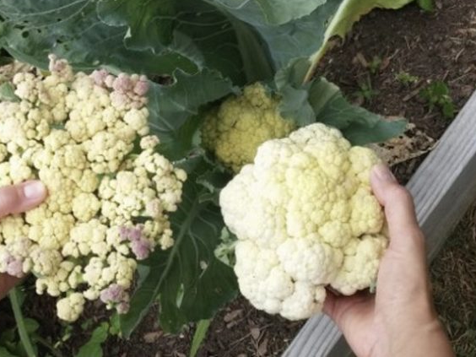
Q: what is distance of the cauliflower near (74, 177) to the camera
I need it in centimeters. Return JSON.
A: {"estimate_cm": 93.5}
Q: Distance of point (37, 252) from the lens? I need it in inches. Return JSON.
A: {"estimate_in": 35.8}
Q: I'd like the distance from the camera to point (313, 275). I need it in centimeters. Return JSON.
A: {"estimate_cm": 95.9}
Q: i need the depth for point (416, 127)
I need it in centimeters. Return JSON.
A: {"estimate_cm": 122.1}
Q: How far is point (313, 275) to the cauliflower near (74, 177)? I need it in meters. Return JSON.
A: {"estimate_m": 0.200}
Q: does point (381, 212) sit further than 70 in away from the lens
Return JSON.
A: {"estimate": false}
